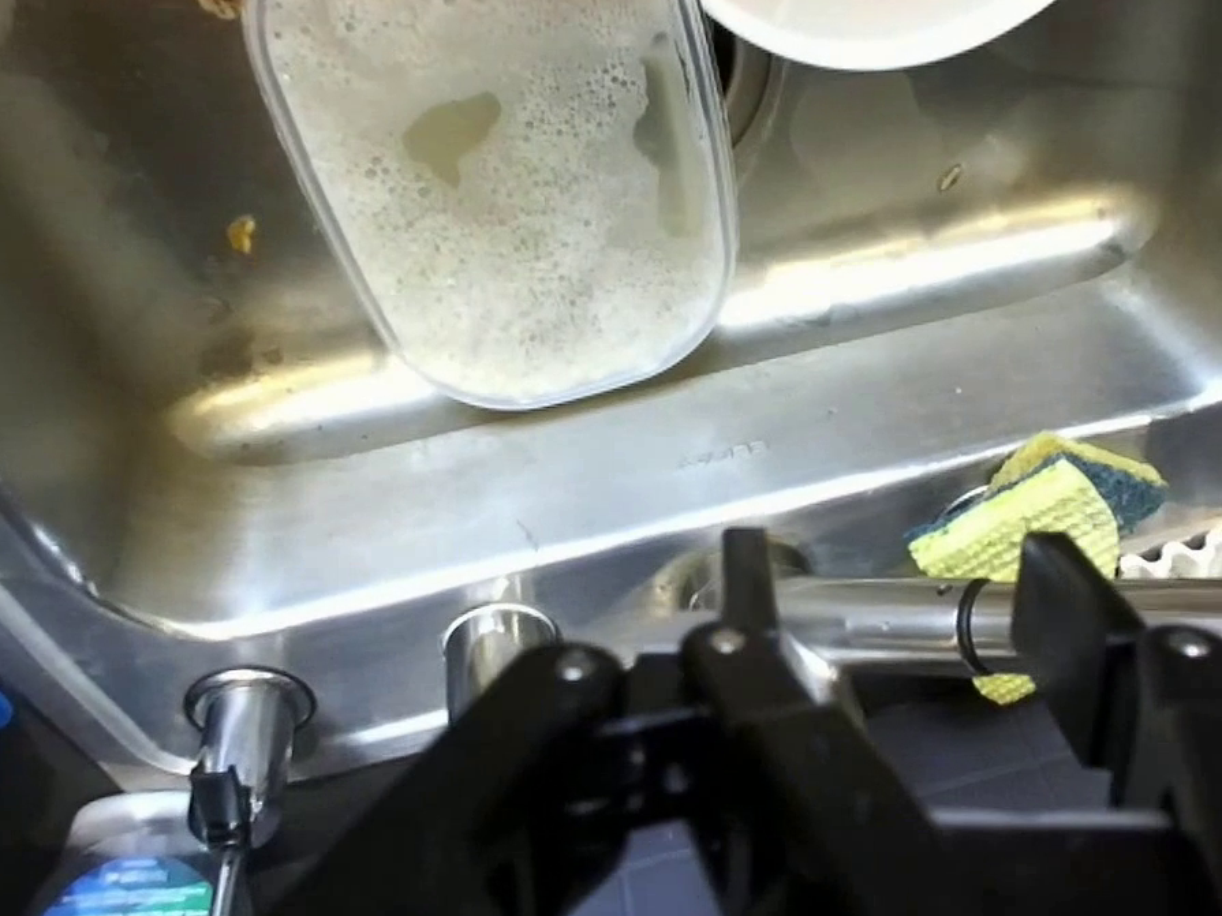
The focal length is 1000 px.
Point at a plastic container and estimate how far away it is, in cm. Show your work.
Location: (505, 124)
Endpoints: (313, 204), (735, 204)
Size in pixels = 735 - 313 = 422 px
True size ≈ 15.8 cm
Depth = focal length · true size / size in pixels = 1000 · 15.8 / 422 = 37.4 cm
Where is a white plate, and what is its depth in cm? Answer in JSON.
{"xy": [881, 45], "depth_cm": 38.2}
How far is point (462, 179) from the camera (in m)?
0.371
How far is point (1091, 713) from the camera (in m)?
0.138
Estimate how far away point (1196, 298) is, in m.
0.430
